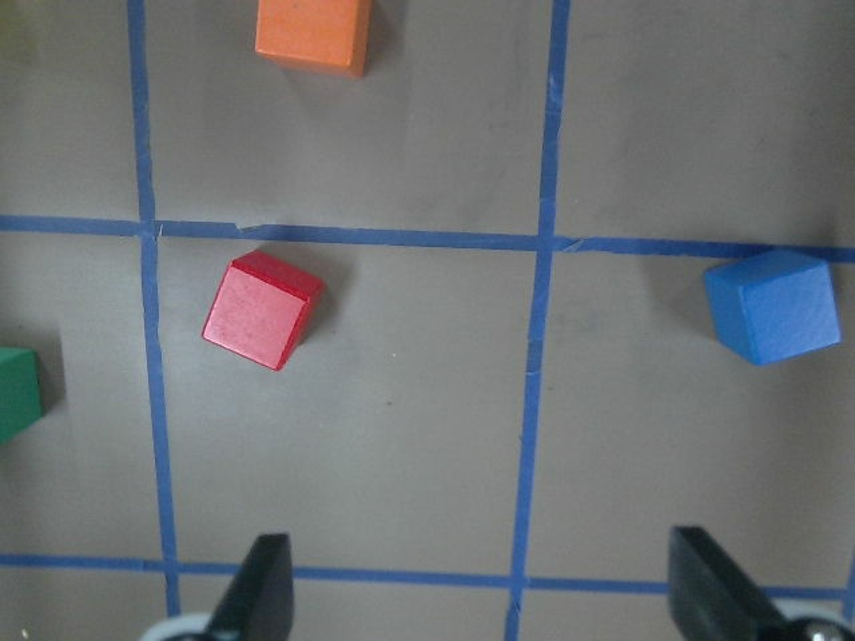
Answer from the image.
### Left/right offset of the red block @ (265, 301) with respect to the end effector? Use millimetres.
104 mm left

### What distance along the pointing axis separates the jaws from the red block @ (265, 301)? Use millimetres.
190 mm

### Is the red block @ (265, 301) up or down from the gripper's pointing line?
up

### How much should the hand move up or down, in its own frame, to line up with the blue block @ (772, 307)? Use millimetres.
44 mm up

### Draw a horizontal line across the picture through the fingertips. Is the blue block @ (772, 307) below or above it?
above

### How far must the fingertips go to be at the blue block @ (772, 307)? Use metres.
0.259 m

